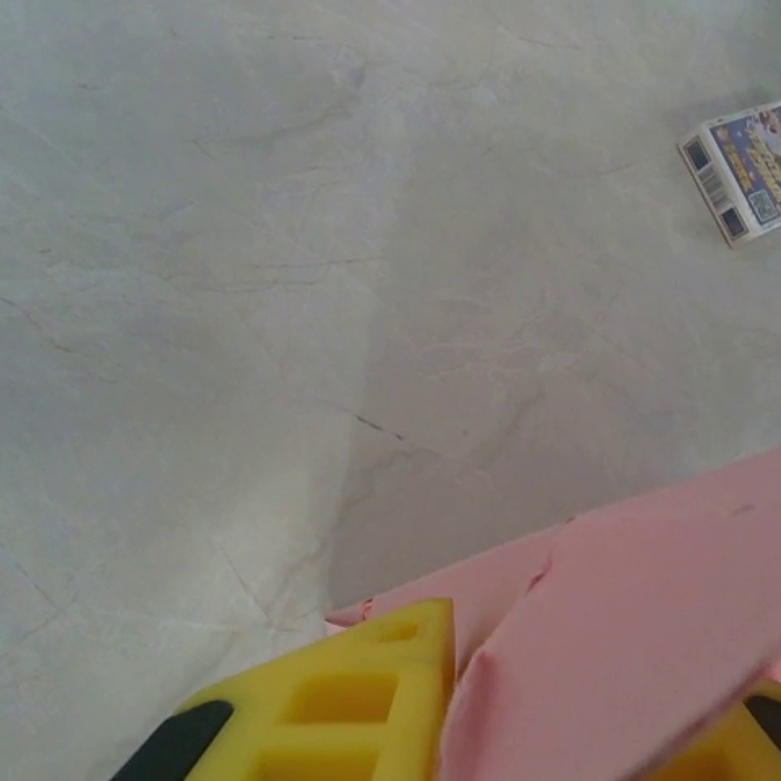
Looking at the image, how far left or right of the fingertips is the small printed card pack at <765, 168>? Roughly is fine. 14 centimetres to the right.
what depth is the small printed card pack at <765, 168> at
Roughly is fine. 31 centimetres.
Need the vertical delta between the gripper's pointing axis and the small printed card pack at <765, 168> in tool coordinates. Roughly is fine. 3 centimetres up.
